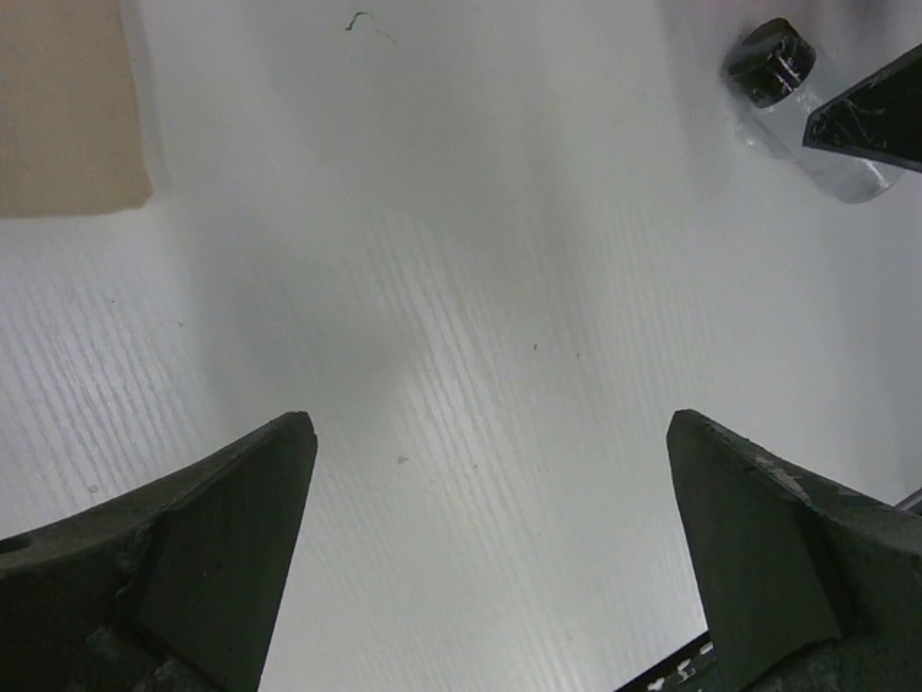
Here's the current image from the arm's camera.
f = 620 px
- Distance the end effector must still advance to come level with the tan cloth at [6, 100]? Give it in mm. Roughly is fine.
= 78
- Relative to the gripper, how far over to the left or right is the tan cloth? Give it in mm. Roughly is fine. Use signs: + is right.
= -130
